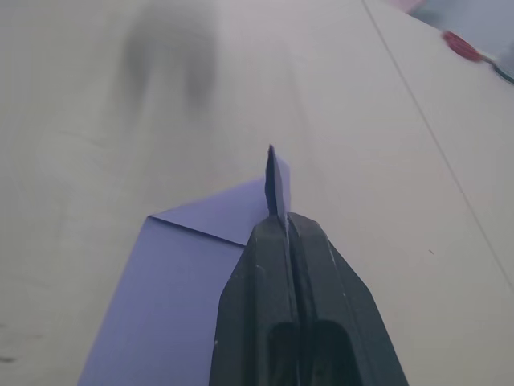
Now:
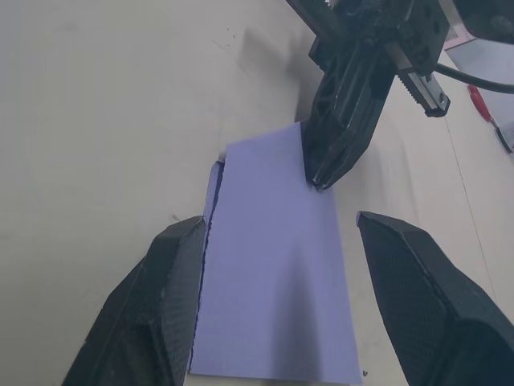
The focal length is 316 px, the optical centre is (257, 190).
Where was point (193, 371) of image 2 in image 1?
out of view
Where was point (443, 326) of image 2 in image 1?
on the gripper
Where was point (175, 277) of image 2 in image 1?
on the gripper
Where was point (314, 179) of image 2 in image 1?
moved
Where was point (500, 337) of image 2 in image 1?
on the gripper
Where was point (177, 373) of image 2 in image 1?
on the gripper
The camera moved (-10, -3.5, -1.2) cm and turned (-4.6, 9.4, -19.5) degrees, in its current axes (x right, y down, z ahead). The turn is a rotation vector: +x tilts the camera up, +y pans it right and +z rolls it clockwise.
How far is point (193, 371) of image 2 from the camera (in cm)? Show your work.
Match in image 1: out of view, so can't triangulate
Depth by eye ≈ 8.3 cm
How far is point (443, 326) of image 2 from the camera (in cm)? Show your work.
Match in image 1: it moves with the camera, so can't triangulate
Depth by eye ≈ 5.7 cm
